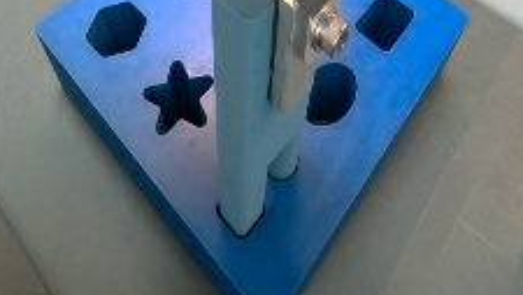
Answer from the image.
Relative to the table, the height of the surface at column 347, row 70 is 2 inches.
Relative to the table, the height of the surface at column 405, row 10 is 2 inches.
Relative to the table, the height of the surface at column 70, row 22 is 2 inches.
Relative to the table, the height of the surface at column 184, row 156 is 2 inches.
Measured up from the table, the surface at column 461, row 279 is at 0 inches.
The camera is 9 inches above the table.
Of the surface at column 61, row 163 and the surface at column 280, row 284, the surface at column 280, row 284 is higher.
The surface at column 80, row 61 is 2 inches above the table.
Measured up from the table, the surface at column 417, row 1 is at 2 inches.
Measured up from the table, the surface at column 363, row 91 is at 2 inches.
